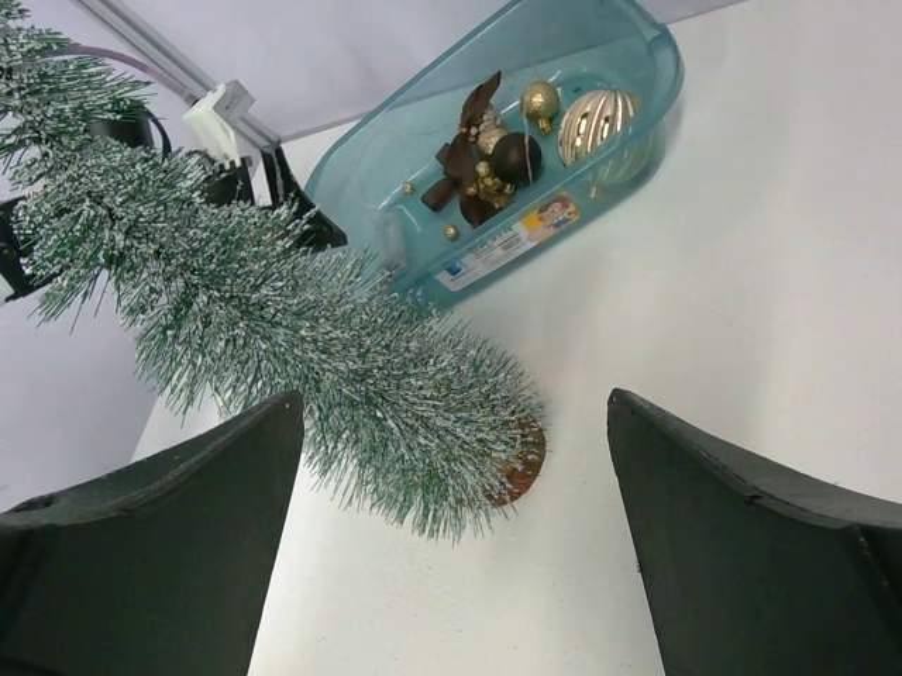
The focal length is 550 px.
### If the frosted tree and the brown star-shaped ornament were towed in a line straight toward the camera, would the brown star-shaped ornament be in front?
No.

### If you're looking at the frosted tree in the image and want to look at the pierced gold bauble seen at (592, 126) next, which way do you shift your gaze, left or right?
Right.

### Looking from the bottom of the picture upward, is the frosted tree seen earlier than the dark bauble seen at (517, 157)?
Yes.

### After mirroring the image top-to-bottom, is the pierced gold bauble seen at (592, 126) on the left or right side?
Right.

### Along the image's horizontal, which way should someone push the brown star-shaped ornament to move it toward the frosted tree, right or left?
Left.

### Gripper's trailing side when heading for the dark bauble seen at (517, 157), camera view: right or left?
Left.

